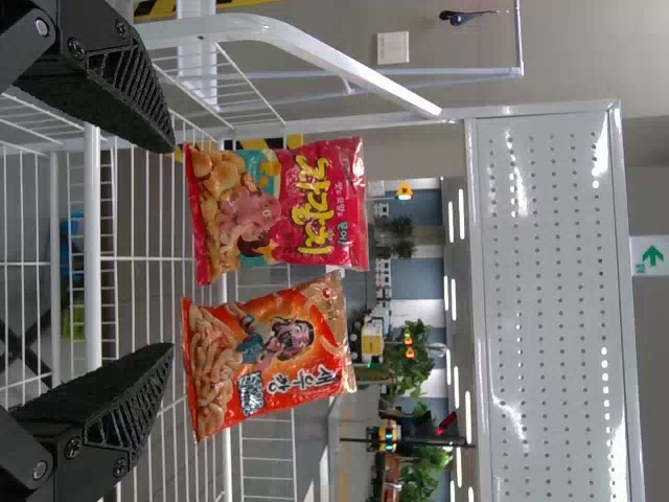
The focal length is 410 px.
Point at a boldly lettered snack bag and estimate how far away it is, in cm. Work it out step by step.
Location: (273, 352)
Opposite edges: (186, 371), (346, 341)
Size in the image = √((346 − 186)² + (371 − 341)²) = 163 px
Actual size ≈ 20.0 cm
Distance from the camera = focal length × actual size ÷ size in the image = 410 × 20.0 ÷ 163 = 50.3 cm
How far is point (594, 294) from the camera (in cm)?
50.8
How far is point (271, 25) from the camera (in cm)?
32.3
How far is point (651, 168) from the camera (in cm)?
211.7
